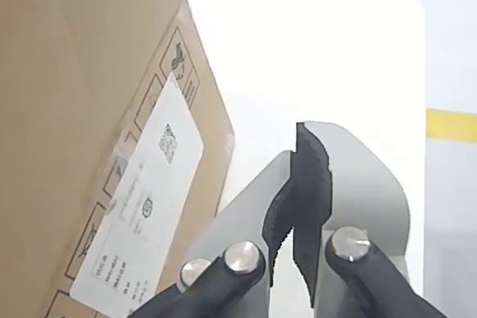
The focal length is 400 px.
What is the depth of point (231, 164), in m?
0.358
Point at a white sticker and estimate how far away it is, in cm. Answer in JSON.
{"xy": [119, 272], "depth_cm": 19.9}
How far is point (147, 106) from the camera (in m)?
0.208
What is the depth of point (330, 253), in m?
0.088
